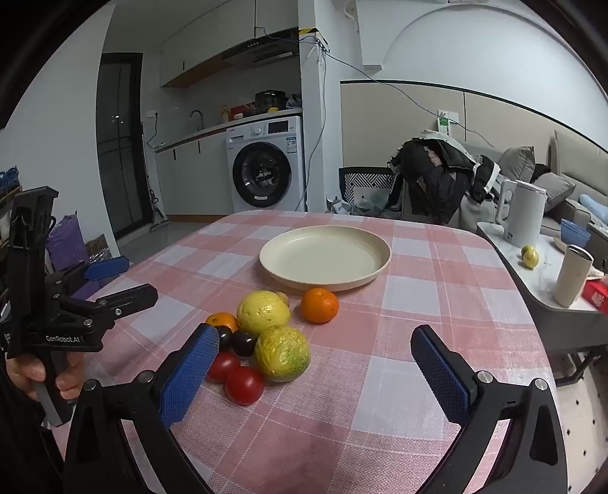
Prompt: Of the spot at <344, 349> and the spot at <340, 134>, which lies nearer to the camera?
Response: spot at <344, 349>

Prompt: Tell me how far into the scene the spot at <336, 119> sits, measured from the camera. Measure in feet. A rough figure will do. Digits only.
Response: 6

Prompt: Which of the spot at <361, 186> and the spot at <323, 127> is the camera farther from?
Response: spot at <361, 186>

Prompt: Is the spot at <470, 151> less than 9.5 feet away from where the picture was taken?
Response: Yes.

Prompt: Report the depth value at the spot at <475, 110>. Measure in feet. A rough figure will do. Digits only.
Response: 5

